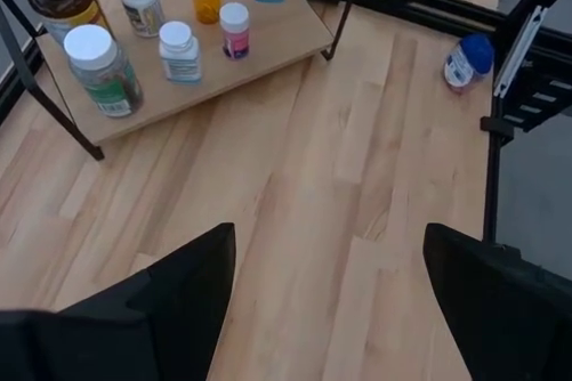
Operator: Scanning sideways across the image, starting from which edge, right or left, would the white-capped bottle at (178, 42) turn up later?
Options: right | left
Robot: right
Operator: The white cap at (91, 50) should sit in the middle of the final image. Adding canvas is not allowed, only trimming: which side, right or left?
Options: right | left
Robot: right
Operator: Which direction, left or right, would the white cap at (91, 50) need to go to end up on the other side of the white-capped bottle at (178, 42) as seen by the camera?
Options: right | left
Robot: right
